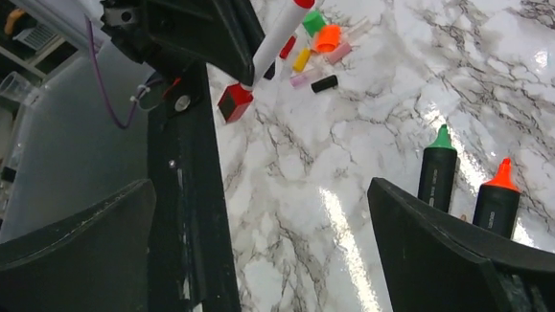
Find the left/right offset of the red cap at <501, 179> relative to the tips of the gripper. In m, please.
It comes to 0.18 meters to the right.
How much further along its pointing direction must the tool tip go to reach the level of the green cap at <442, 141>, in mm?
Around 126 millimeters to go.
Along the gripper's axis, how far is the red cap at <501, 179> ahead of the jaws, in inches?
Something like 3 inches.
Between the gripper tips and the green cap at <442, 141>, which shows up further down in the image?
In the image, the gripper tips appear further down.
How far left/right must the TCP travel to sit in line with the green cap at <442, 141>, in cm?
That's 15 centimeters to the right.
